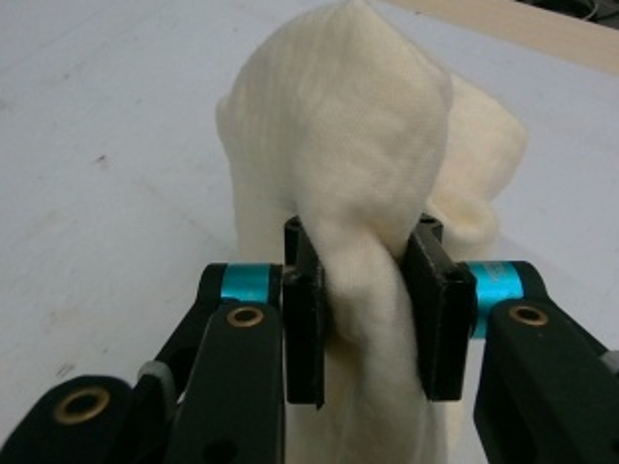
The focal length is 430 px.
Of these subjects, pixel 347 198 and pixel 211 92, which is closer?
pixel 347 198

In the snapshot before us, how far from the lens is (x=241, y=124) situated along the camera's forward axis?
133 mm

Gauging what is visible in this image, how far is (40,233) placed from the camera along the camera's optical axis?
269 mm

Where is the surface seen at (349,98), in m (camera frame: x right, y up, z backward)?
(0.008, 0.028, -0.090)

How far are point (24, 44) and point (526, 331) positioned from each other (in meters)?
0.483

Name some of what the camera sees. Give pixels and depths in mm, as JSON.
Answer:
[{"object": "cloth", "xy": [351, 162], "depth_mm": 89}]

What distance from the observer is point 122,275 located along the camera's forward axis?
0.797 ft

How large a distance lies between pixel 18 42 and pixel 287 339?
1.507 feet

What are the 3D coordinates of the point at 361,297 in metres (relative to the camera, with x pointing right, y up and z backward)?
(0.010, -0.013, -0.085)

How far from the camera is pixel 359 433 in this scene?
89 mm

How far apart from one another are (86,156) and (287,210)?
0.235m

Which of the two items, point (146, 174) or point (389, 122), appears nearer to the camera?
point (389, 122)

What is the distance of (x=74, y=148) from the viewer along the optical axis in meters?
0.308

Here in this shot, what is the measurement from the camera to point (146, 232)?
0.844 feet

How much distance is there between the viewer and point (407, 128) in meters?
0.087

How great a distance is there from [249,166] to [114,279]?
5.84 inches

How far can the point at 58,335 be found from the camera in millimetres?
229

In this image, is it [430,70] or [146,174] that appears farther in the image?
[146,174]
